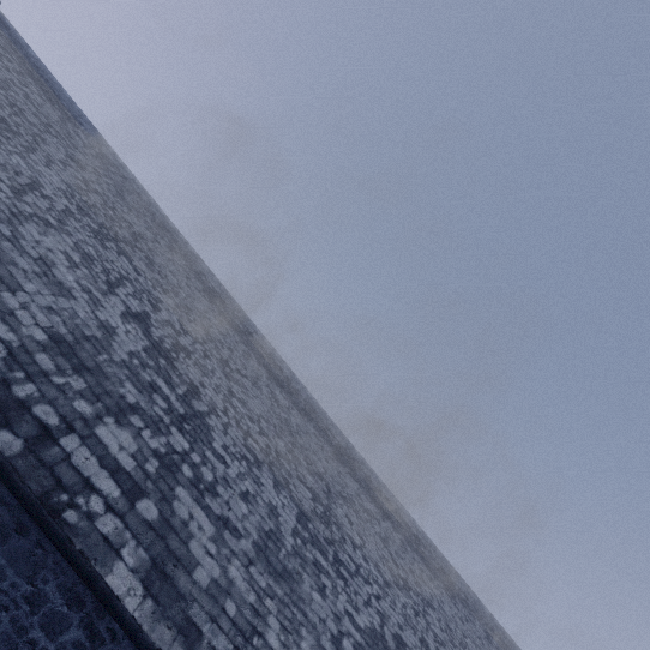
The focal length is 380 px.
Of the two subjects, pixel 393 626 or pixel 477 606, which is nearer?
pixel 393 626

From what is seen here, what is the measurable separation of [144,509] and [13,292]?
403cm

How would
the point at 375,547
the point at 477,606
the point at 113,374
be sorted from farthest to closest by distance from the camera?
the point at 477,606
the point at 375,547
the point at 113,374

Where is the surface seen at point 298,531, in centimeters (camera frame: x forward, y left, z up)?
(787, 58, -437)

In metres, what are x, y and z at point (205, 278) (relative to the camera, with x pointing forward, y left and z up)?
(13.07, 4.02, 1.51)

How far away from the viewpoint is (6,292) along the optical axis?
6122mm

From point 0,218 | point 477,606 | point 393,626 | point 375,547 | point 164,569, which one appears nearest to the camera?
point 164,569

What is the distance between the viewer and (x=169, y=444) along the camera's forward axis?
21.7 feet

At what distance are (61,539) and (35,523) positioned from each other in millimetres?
434

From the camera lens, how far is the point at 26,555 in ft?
14.3

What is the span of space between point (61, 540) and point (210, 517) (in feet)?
7.55

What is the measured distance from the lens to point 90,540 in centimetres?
455

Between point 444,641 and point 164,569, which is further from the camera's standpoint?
point 444,641

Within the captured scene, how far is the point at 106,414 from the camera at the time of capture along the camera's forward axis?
599 centimetres

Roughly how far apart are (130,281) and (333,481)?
24.7ft

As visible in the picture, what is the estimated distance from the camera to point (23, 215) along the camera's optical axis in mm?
7674

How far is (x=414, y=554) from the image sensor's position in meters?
11.7

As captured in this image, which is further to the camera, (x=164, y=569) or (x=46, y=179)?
(x=46, y=179)

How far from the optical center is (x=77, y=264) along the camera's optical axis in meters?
7.96

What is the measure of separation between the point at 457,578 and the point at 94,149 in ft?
61.3

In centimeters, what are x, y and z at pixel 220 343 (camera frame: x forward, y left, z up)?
(1084, 296, -56)

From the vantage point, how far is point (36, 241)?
745 cm

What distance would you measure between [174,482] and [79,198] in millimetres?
7762
